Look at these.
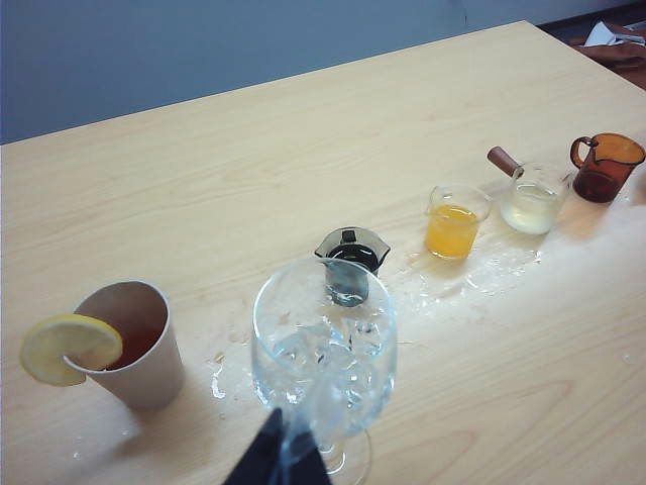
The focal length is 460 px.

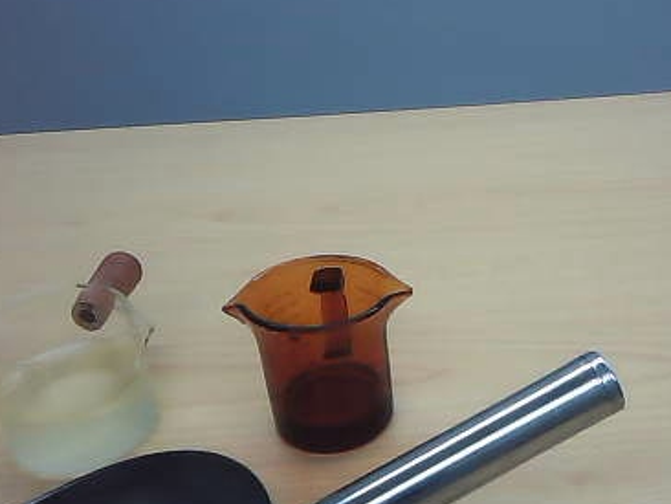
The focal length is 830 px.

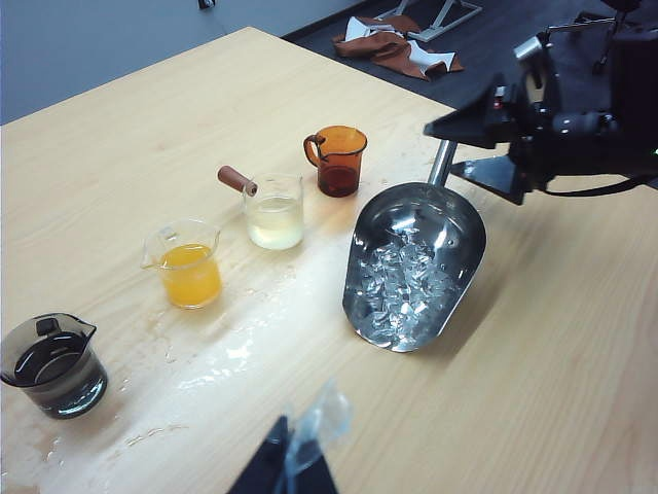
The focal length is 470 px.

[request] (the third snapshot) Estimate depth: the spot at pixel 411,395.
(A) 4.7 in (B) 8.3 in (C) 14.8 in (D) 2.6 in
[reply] C
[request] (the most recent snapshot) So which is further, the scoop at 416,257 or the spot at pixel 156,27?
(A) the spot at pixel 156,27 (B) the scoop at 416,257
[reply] A
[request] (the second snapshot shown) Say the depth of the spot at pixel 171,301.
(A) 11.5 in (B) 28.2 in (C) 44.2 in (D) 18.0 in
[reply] D
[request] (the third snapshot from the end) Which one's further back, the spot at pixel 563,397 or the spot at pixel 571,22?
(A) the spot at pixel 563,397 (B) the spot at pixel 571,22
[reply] B
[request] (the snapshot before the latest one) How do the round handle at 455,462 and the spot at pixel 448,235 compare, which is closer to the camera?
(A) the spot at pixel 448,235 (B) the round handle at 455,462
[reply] B
